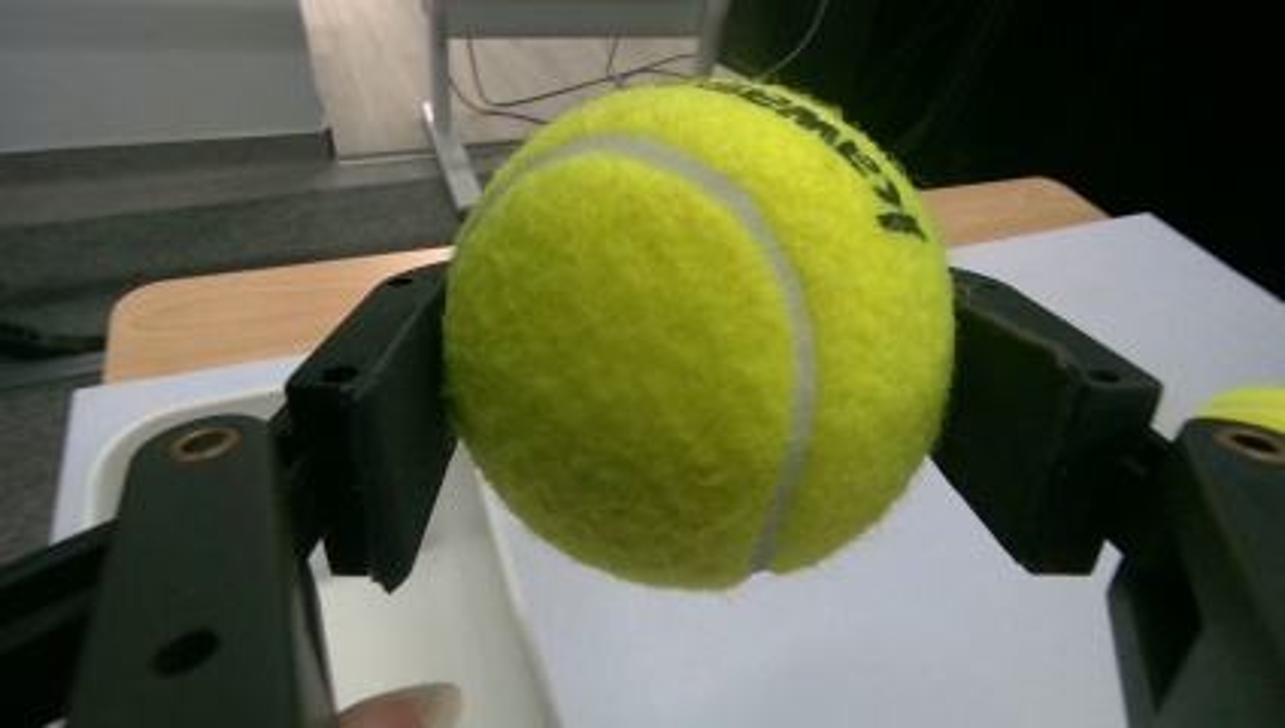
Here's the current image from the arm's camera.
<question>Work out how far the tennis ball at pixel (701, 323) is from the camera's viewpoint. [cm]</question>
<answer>7.2 centimeters</answer>
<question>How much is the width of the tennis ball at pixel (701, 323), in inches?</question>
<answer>2.6 inches</answer>
